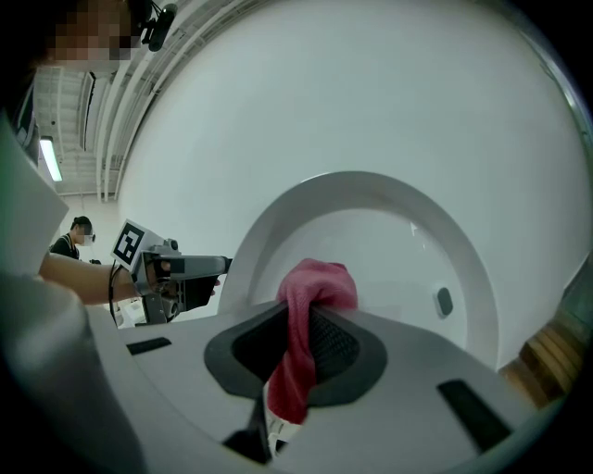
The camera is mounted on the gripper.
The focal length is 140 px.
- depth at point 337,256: 176 mm
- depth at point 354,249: 169 mm
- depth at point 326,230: 183 mm
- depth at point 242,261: 191 mm
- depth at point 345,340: 60 mm
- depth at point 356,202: 170 mm
